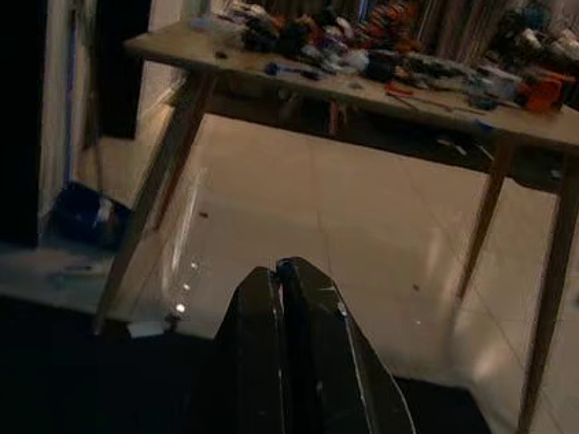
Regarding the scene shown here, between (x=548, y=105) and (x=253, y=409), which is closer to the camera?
(x=253, y=409)

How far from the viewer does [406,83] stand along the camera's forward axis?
51.23 inches

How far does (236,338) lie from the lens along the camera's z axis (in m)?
0.080

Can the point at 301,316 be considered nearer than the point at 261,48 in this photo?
Yes

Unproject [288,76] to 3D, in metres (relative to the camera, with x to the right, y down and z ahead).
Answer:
(-0.002, -0.263, 1.047)

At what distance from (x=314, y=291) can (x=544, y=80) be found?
55.12 inches

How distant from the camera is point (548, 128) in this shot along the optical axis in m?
1.166

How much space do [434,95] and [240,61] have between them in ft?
1.369

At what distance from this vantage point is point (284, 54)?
128.9 centimetres

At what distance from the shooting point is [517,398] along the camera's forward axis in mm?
1425

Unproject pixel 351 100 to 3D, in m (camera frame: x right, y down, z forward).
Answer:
(0.112, -0.211, 1.031)

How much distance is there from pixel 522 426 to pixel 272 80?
94.3cm

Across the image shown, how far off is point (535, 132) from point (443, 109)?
0.583 ft

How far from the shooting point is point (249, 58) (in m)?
1.129

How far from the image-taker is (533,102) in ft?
4.424

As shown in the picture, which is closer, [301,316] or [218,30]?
[301,316]

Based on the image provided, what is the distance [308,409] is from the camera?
0.070 metres
